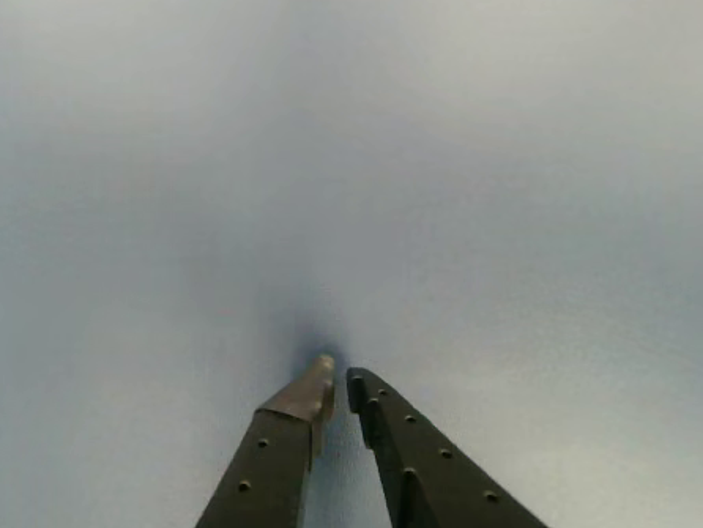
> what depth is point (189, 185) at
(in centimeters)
13.8
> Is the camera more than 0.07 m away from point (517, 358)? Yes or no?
Yes.
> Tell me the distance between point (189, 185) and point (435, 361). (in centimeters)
11.0
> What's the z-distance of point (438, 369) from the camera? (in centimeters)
14.4
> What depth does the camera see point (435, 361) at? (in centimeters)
14.4
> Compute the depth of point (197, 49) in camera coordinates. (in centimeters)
14.2
